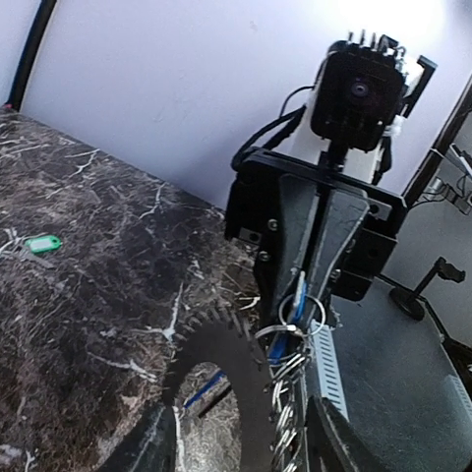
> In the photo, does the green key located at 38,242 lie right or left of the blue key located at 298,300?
left
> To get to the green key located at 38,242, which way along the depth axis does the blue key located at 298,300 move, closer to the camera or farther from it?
farther
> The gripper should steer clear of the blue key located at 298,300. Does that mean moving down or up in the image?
down
